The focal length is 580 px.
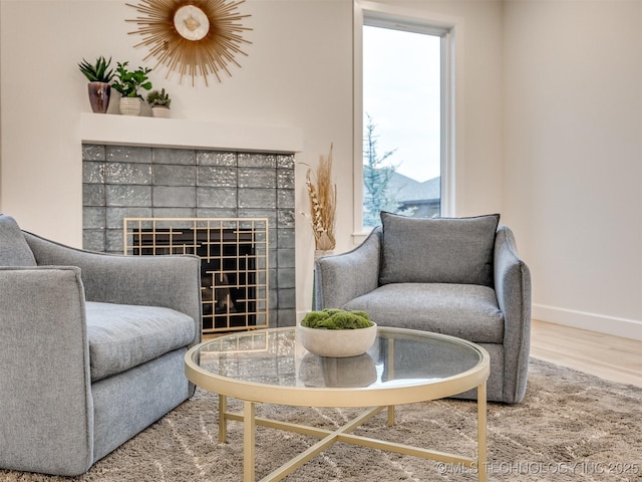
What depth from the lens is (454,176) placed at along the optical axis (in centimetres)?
464

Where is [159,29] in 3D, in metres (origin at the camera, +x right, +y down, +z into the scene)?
(-1.05, -1.37, 3.77)

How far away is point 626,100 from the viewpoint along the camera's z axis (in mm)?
3678

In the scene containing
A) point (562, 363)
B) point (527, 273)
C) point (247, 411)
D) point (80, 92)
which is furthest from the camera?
point (80, 92)

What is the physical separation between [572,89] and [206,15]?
2581 millimetres

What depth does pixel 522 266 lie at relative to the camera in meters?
2.18

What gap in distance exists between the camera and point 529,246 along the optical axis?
446cm

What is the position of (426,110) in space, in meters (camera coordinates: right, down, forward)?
(0.87, -1.06, 4.74)

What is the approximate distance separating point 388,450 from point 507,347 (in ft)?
2.70

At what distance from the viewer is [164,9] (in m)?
3.78

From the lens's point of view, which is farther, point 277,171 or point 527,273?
point 277,171

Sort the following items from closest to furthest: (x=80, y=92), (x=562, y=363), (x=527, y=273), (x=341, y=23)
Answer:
(x=527, y=273)
(x=562, y=363)
(x=80, y=92)
(x=341, y=23)

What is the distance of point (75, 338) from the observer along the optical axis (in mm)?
1522

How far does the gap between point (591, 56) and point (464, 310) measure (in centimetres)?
260

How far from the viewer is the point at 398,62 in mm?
4617

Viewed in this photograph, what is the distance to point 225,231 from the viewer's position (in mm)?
3910

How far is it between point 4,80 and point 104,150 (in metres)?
0.67

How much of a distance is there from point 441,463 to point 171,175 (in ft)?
8.83

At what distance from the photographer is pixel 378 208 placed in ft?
14.9

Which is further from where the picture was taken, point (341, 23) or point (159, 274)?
point (341, 23)

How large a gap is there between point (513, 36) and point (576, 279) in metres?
2.03

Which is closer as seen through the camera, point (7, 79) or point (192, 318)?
point (192, 318)

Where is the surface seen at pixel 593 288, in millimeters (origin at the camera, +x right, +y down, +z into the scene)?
(1835, 321, 3908)
